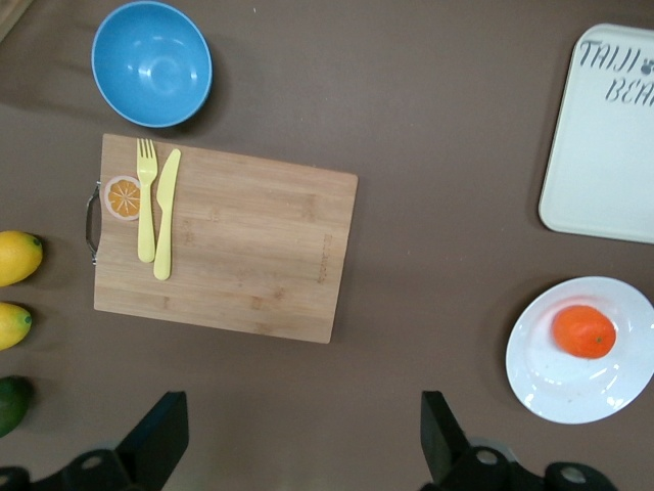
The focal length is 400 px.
What's the camera depth reading for pixel (45, 288), in centimeters? Number only. 54.5
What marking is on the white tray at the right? Lettering
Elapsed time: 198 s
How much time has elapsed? 198 seconds
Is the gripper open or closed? It's open
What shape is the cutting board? The cutting board is rectangular.
